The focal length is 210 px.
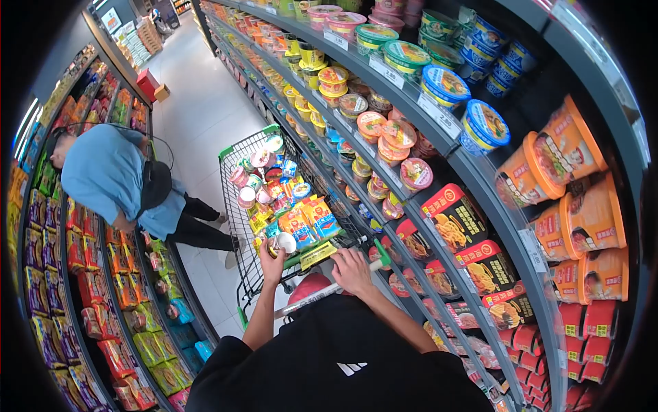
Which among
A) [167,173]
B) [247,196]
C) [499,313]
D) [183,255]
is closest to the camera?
[499,313]

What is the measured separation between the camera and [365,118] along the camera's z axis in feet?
1.994

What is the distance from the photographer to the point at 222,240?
1503 mm

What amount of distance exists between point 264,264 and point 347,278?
10.34 inches

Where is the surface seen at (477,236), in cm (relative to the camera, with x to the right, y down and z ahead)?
(37.3, 5.4, 44.9)

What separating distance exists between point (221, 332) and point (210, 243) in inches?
28.90

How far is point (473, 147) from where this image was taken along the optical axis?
29.5 centimetres

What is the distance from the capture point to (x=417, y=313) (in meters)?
1.274

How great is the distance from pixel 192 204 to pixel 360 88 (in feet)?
5.187

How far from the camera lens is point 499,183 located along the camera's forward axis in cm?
29.0

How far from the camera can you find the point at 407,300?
1.278 metres

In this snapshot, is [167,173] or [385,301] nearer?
[385,301]

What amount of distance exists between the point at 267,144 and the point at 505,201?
1043mm

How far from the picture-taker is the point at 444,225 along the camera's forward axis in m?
0.532

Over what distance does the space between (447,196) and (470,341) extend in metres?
0.734

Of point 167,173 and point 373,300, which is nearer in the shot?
point 373,300

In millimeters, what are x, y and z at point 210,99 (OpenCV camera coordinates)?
(-1370, -1305, 1824)

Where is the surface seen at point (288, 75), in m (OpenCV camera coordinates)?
(-0.190, -0.602, 0.752)

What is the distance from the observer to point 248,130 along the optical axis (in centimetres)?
187.7

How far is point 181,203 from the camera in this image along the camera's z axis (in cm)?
82.0

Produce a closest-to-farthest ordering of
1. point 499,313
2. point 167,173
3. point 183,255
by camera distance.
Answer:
point 499,313 < point 167,173 < point 183,255

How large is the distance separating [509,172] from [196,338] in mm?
1955
